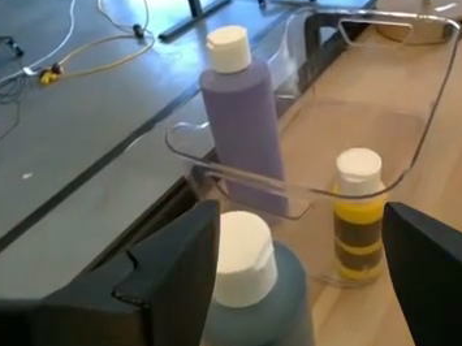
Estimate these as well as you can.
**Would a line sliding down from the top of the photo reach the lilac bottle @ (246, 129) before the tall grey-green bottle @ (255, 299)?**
Yes

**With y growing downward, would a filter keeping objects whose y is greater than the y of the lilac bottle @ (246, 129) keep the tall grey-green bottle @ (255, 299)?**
Yes

